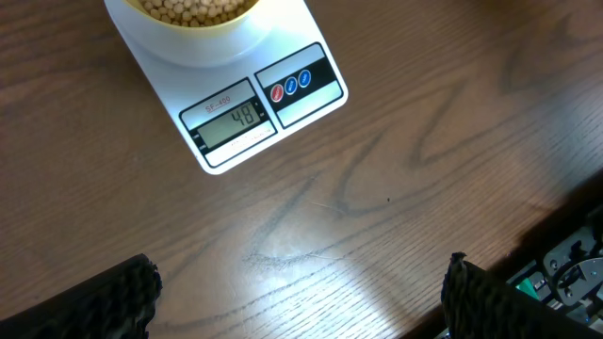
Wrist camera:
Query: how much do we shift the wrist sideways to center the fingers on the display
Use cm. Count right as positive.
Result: -5.5
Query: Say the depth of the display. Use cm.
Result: 27.1
